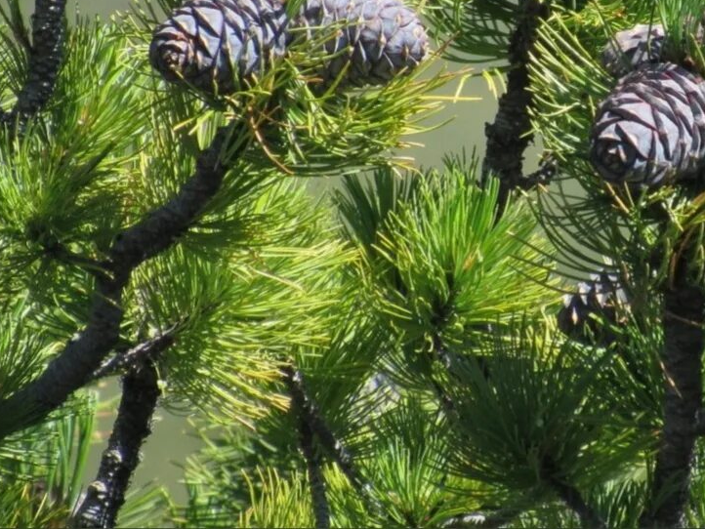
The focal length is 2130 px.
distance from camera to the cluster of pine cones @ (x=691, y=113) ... 0.647 m
